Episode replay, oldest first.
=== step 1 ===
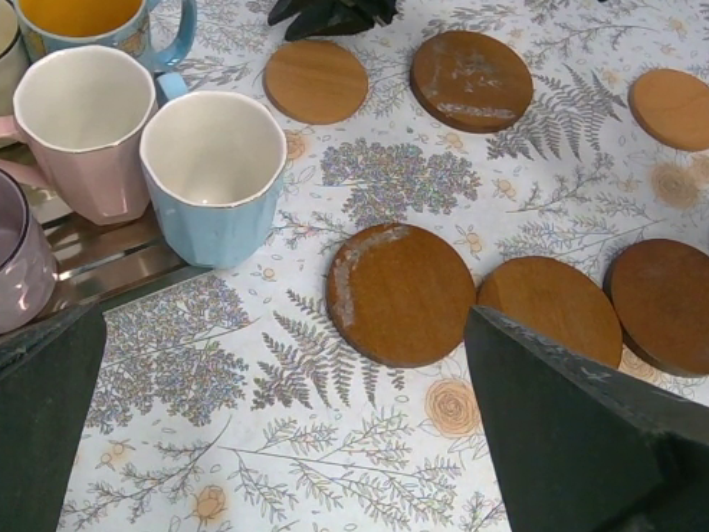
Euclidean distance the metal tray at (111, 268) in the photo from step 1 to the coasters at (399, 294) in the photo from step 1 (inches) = 8.1
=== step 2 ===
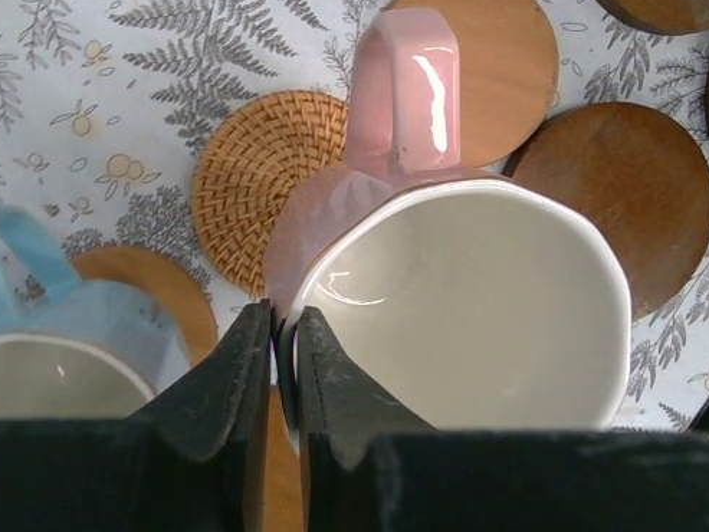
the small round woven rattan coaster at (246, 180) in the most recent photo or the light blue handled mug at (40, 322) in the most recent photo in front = light blue handled mug
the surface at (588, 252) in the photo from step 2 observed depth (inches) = 5.6
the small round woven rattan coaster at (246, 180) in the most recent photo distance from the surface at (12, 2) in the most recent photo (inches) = 5.1
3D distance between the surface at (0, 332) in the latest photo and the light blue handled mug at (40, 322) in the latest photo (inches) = 0.4
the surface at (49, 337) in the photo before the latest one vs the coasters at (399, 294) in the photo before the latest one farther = coasters at (399, 294) in the photo before the latest one
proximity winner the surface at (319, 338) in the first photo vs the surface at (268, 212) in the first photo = surface at (268, 212) in the first photo
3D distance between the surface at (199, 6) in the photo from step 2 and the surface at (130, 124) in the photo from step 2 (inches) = 2.4
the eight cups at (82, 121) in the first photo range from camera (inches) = 15.5
